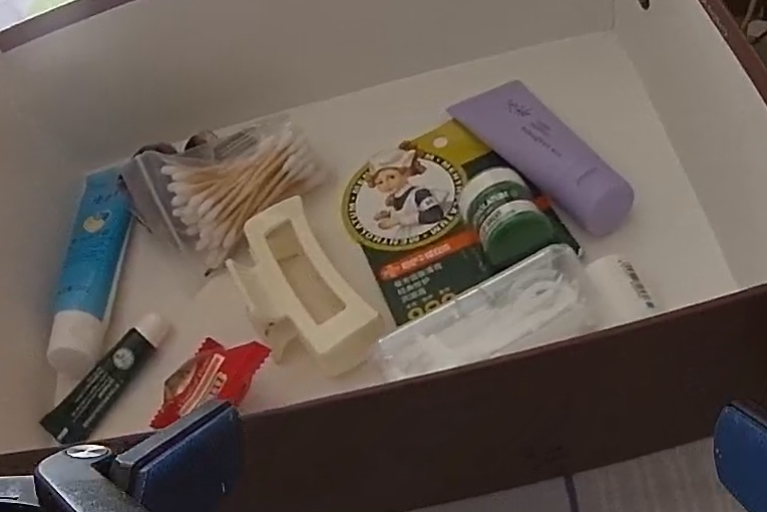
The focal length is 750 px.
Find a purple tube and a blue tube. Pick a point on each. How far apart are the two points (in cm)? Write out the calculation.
Purple tube: pixel (545, 155), depth: about 34.8 cm
Blue tube: pixel (87, 255), depth: about 36.4 cm
Gap across the image: about 24.4 cm
Depth gap = 36.4 - 34.8 = 1.6 cm
Straight-line distance = sqrt(gap across the image^2 + depth gap^2) = sqrt(24.4^2 + 1.6^2) = 24.5 cm
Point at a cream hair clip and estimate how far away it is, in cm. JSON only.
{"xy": [303, 295], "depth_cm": 32.2}
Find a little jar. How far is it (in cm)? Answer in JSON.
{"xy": [505, 215], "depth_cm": 32.5}
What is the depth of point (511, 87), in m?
0.40
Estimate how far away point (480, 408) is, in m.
0.21
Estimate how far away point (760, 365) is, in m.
0.23
